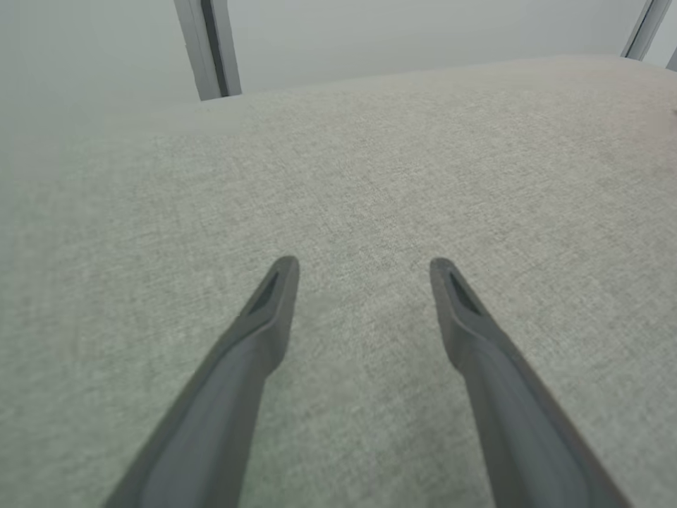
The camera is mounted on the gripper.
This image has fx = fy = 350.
Out of the spot at [254, 334] and the spot at [44, 228], which one is the farther away? the spot at [44, 228]
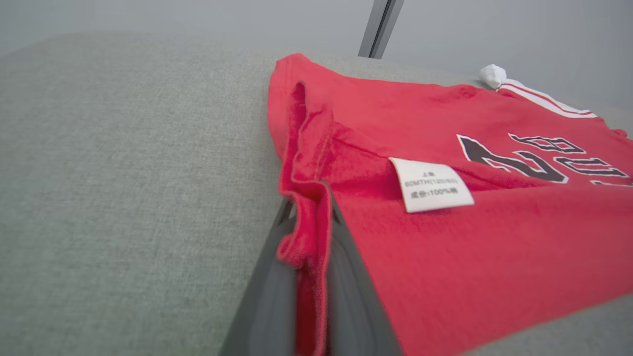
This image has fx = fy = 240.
Out of the white care label at [431, 183] and the spot at [552, 113], which one is the farther away? the spot at [552, 113]
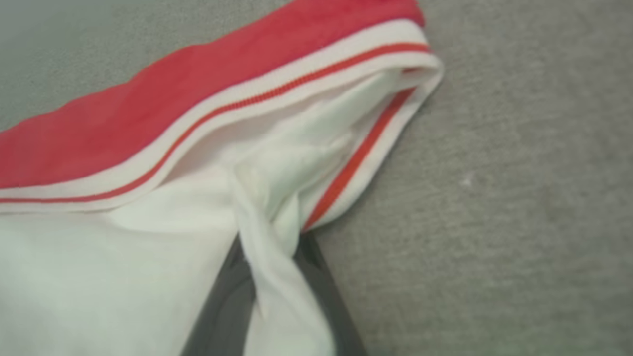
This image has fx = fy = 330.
Out of the spot at [399, 203] and the spot at [107, 40], which one is the farther away? the spot at [107, 40]
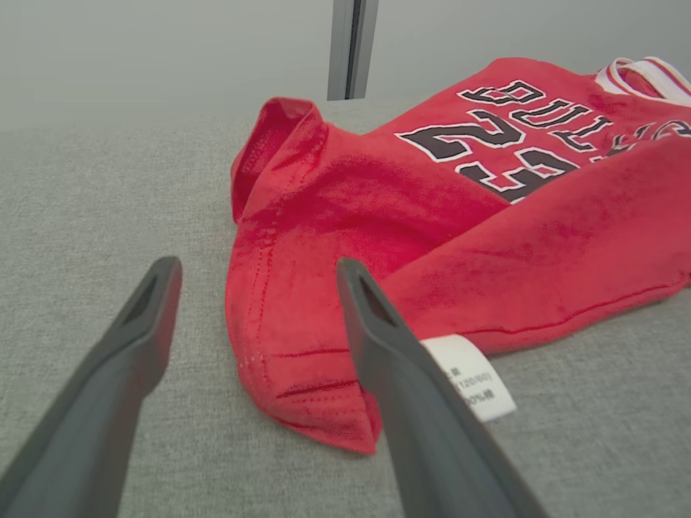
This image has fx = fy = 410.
Out of the spot at [367, 479] and the spot at [688, 396], which one is the farther away? the spot at [688, 396]
